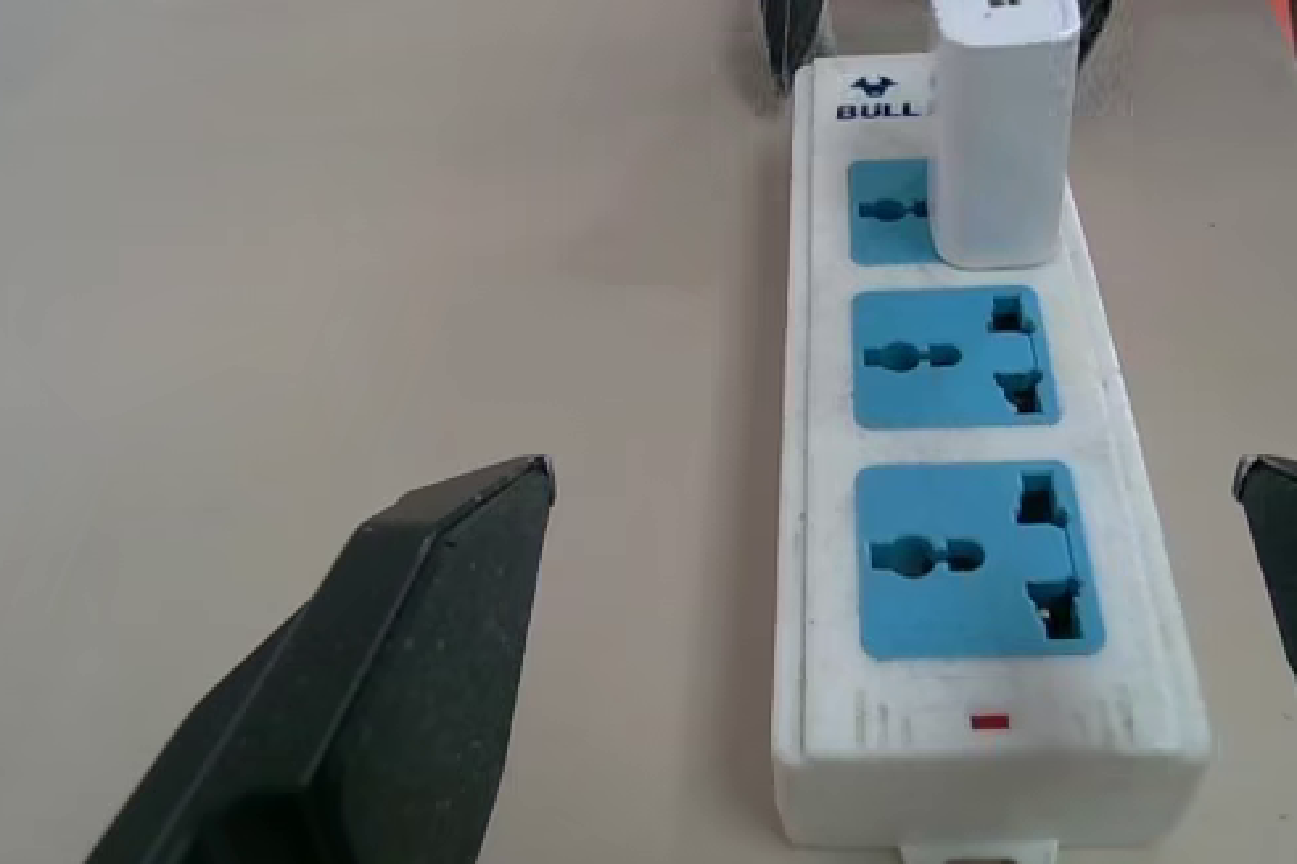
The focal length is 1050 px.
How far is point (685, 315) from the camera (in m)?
0.24
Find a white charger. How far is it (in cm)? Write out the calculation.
Location: (999, 99)
Edge pixels: (935, 103), (1075, 102)
Span in the image = √((1075 - 935)² + (103 - 102)²) = 140 px
Real span ≈ 2.2 cm
Depth = focal length × real span / span in the image = 1050 × 2.2 / 140 = 16.5 cm
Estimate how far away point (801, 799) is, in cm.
13.9
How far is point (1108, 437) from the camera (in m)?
0.16
